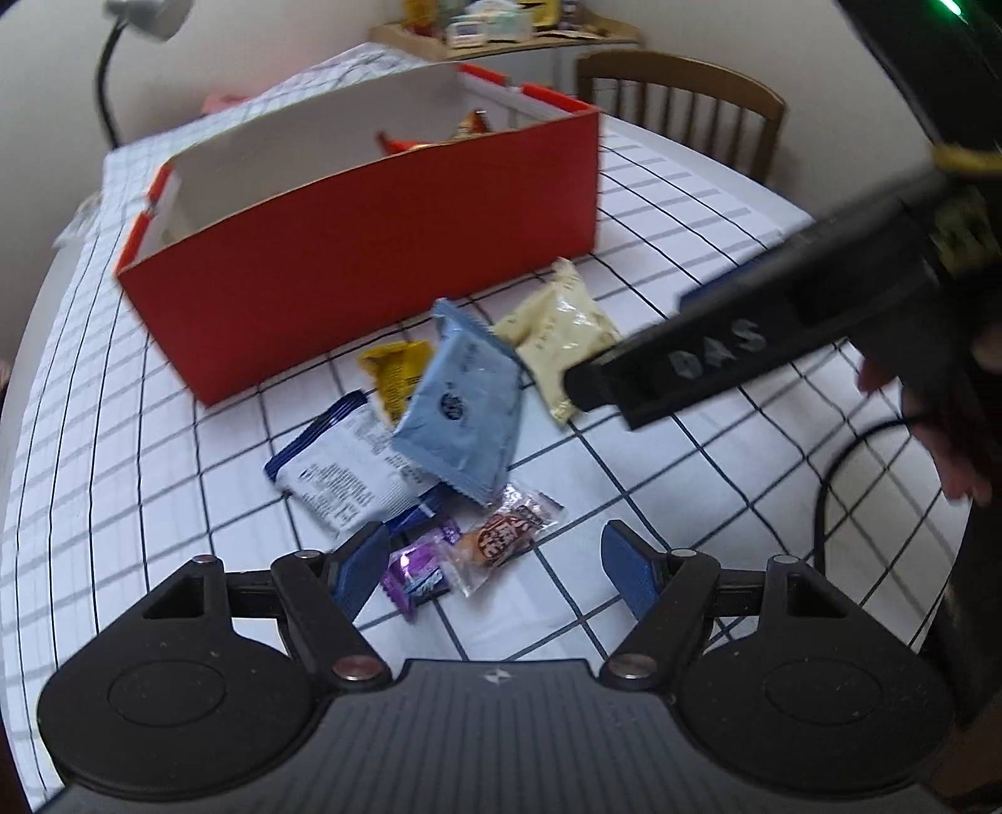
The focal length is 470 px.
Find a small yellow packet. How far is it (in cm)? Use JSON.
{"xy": [558, 326], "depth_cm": 22.0}
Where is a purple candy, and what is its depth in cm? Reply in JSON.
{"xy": [412, 578], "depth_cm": 17.9}
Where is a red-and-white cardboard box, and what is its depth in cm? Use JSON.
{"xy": [280, 241], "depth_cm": 19.8}
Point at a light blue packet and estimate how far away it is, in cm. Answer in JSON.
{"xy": [457, 427], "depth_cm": 19.0}
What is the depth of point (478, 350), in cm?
20.8
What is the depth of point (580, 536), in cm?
19.2
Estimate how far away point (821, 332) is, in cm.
7.5
